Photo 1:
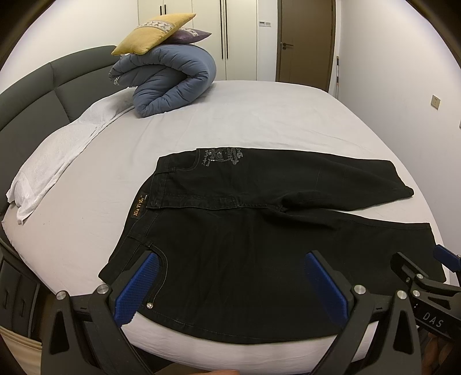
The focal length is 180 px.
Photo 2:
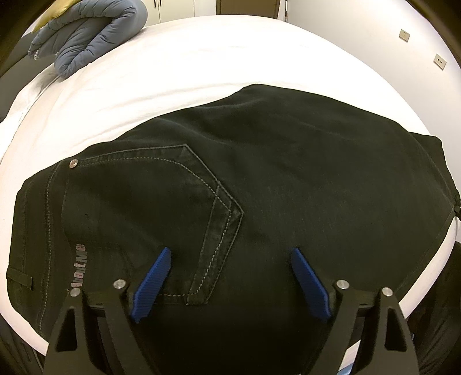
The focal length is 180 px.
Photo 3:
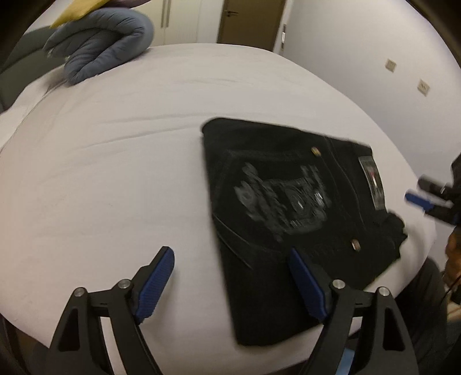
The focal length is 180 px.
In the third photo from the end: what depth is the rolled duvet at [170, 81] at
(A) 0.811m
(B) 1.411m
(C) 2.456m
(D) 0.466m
(A) 0.811m
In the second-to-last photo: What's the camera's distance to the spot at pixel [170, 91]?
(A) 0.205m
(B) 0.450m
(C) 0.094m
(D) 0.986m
(A) 0.205m
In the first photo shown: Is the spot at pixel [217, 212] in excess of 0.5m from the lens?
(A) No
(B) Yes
(A) No
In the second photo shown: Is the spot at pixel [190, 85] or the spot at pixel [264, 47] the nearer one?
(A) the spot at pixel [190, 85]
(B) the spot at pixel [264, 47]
(A) the spot at pixel [190, 85]
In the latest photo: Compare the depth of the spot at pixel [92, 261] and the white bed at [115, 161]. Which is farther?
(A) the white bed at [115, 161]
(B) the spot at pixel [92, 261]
(A) the white bed at [115, 161]
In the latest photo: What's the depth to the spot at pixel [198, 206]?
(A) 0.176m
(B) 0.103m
(A) 0.176m
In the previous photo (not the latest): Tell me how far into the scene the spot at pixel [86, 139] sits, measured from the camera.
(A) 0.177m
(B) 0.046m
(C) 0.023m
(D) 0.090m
(A) 0.177m
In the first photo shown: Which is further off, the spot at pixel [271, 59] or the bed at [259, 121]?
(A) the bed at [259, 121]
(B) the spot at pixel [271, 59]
(B) the spot at pixel [271, 59]
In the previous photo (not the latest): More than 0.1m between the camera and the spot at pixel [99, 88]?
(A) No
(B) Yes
(B) Yes
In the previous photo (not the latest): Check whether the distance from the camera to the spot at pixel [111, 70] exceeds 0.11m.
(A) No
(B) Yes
(B) Yes
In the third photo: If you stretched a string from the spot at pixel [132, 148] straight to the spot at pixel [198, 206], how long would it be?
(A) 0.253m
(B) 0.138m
(B) 0.138m
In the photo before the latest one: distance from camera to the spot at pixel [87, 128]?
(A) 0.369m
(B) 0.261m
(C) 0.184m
(C) 0.184m
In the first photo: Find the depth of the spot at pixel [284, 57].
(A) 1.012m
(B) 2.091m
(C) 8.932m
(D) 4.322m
(B) 2.091m
